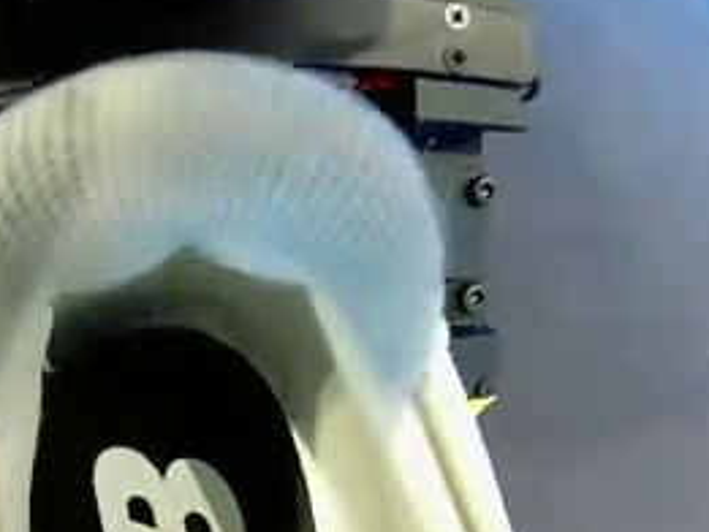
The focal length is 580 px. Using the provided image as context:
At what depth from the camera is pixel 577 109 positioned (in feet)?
0.755

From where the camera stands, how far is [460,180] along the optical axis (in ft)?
0.332

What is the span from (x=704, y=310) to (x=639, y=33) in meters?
0.159

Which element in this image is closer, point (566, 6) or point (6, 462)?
point (6, 462)

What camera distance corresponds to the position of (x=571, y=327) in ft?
0.629

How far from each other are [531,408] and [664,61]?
227 mm

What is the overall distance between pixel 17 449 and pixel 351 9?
7.3 cm

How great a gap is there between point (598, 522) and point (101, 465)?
16.3cm

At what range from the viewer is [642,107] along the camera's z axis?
0.251m

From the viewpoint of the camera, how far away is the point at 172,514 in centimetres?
9.5

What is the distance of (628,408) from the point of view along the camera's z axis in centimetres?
19.1

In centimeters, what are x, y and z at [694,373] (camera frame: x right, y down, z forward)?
(14.4, 3.6, 21.1)

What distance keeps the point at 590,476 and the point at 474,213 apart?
124 millimetres

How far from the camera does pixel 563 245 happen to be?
0.202 m

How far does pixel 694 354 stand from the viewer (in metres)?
0.213

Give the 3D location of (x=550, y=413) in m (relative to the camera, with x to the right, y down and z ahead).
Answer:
(0.065, 0.046, 0.178)

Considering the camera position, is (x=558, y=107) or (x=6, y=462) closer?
(x=6, y=462)

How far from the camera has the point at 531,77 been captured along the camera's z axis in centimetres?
9.0

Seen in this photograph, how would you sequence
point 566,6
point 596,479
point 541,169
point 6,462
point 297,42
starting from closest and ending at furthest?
point 6,462, point 297,42, point 596,479, point 541,169, point 566,6

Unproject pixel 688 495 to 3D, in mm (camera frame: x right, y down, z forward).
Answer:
(138, 83, 192)

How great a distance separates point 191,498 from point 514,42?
0.323 feet

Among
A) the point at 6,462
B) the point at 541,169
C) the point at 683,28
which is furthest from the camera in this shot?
the point at 683,28
